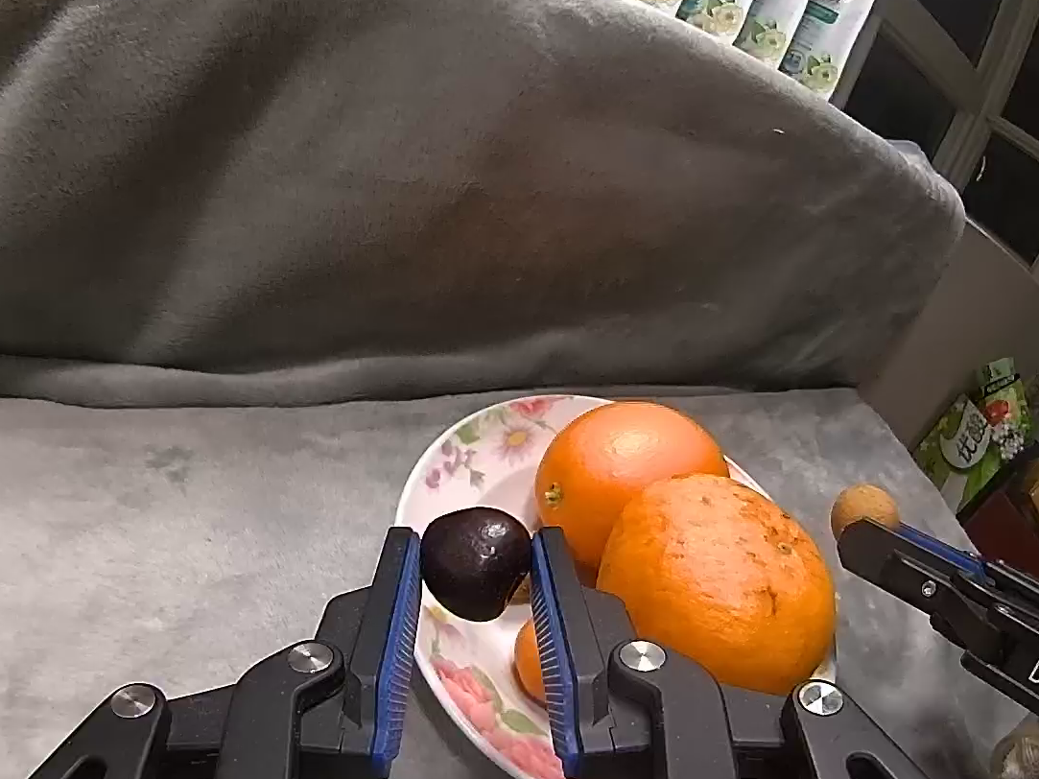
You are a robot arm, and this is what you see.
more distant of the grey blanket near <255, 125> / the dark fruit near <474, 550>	grey blanket
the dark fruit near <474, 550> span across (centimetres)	2.1
